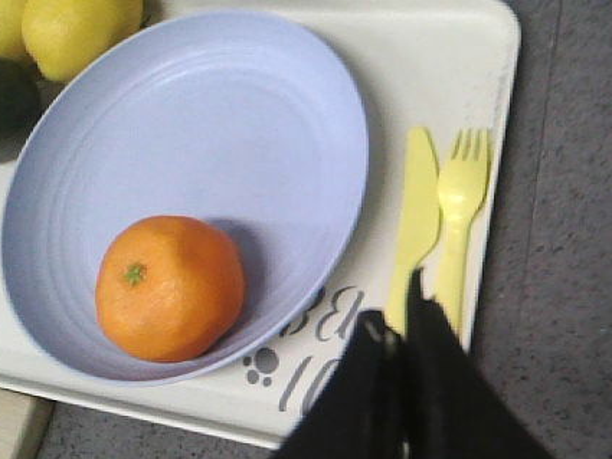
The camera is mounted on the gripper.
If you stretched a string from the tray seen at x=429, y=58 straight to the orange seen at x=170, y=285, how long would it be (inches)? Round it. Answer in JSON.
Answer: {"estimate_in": 8}
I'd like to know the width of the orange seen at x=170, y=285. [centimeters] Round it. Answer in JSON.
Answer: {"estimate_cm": 7}
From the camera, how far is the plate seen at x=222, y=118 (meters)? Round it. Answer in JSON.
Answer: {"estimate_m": 0.45}
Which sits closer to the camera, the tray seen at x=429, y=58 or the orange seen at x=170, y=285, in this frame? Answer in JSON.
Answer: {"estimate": "orange"}
